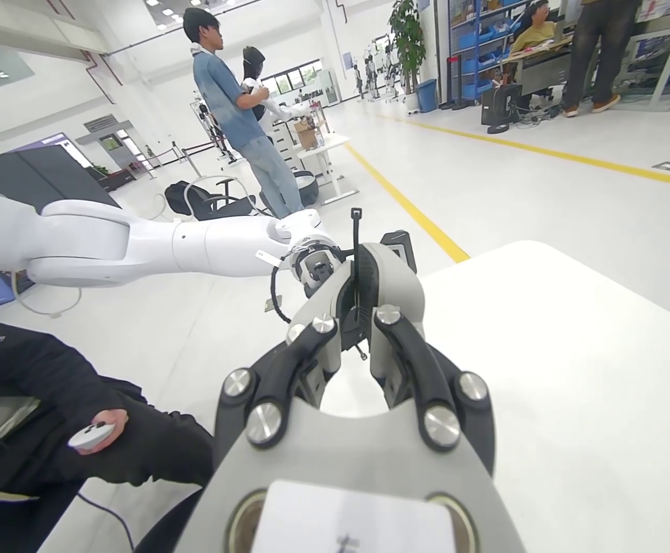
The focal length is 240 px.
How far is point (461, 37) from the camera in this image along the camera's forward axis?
12.491ft

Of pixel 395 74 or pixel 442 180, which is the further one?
pixel 395 74

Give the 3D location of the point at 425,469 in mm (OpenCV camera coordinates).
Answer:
(15, 46, 51)

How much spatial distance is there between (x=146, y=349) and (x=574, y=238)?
9.405ft

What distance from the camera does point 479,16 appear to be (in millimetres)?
3465

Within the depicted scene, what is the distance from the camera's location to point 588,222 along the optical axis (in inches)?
56.31

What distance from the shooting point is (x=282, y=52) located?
547.0 centimetres

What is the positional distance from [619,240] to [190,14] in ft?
9.995

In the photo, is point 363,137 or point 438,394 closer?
point 438,394

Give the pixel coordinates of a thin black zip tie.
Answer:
(356,236)

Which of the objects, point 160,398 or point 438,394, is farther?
point 160,398

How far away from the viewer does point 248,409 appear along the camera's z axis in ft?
0.218

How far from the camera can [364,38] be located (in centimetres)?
556.2

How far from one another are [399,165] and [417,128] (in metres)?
1.653

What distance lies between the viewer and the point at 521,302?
445 mm

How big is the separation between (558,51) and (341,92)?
4693mm

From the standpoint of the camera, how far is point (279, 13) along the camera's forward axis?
512.4 cm

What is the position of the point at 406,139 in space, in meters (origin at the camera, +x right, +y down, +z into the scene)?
(0.847, -1.968, 3.844)
